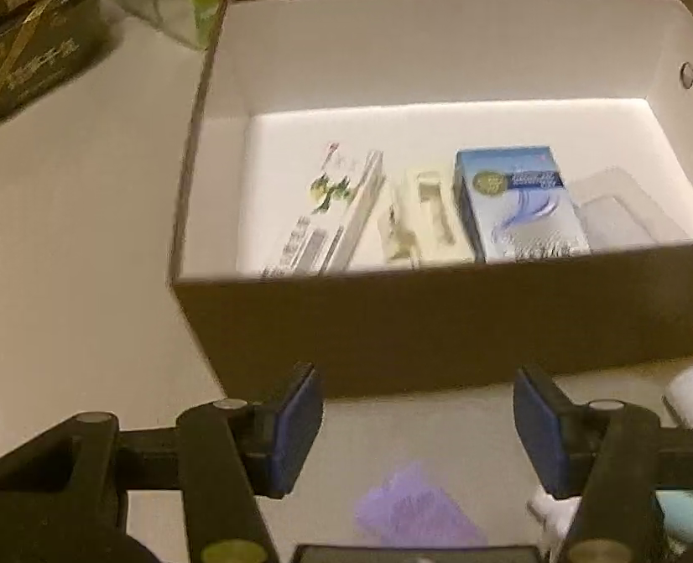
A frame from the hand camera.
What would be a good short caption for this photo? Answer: Gripper facing an open box of small items
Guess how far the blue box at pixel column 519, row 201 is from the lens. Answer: 0.367 metres
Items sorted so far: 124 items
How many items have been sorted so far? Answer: 124 items
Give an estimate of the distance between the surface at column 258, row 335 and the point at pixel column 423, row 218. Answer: 0.148 metres
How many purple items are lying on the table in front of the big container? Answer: one
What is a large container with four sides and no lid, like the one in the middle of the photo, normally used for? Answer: holding or storing things
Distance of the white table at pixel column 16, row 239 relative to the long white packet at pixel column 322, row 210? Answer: 0.236 metres
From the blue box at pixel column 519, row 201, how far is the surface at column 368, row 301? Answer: 0.153 metres
